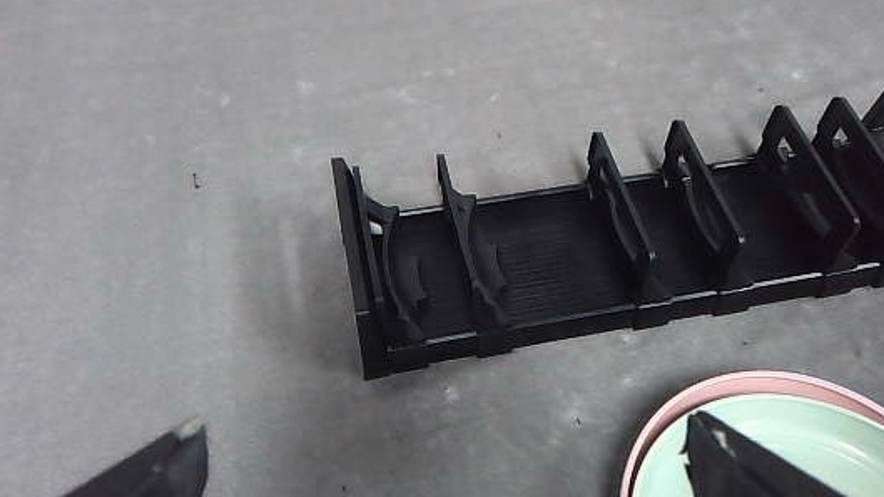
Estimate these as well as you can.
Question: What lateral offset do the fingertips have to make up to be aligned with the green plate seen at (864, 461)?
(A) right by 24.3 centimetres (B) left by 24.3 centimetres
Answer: A

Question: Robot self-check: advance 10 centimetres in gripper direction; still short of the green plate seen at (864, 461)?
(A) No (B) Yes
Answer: B

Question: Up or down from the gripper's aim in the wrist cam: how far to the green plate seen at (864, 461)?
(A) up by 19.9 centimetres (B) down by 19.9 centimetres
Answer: B

